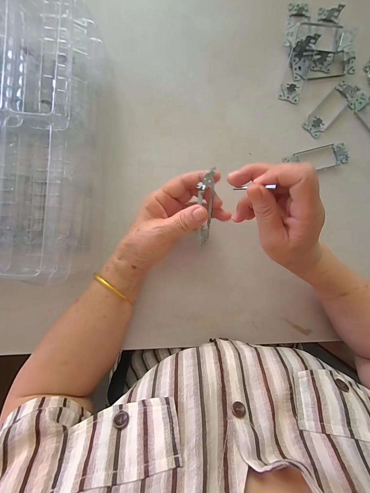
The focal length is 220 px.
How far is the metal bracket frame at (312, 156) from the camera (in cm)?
35.8
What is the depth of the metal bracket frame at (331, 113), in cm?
35.3
